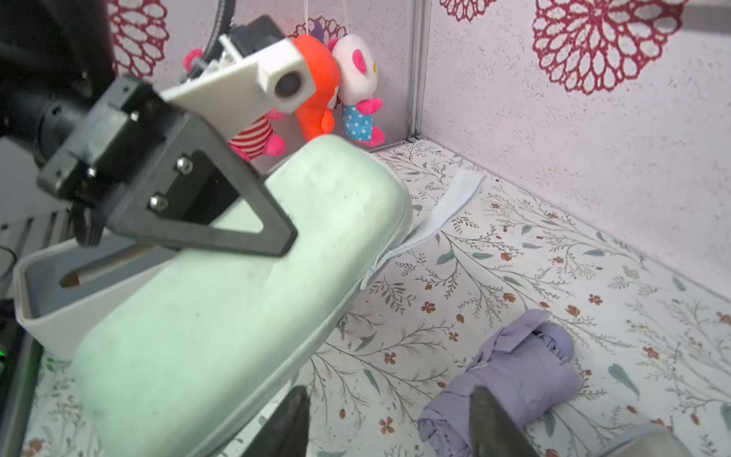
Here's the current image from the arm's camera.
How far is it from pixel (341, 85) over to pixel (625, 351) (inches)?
Just about 23 in.

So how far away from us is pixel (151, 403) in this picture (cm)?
The depth is 14 cm.

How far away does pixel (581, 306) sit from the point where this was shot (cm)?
About 38 cm.

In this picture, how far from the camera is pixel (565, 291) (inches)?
It's about 16 in away.

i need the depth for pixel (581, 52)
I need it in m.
0.48 m or so.

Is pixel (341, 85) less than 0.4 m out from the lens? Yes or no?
No.

